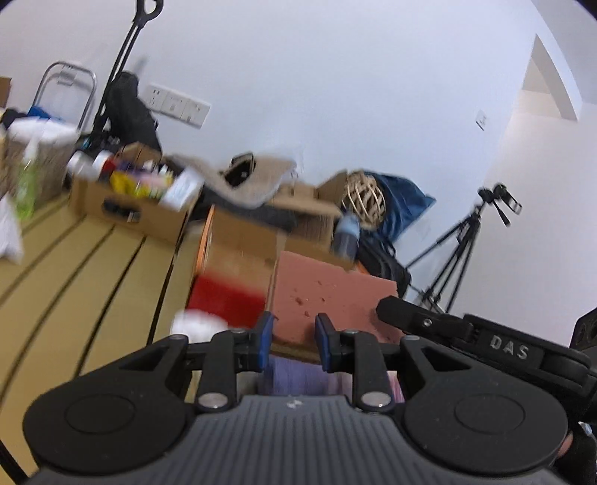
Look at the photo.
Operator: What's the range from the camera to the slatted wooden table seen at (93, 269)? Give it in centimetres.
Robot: 28.8 cm
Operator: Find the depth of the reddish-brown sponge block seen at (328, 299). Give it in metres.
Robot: 0.180 m
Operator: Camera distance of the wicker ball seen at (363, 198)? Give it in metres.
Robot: 0.991 m
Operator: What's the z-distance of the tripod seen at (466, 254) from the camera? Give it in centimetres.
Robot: 108.6 cm
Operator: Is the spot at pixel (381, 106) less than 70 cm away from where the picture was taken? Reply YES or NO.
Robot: NO
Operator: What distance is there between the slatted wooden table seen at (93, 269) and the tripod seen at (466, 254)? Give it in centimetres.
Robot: 129.8 cm
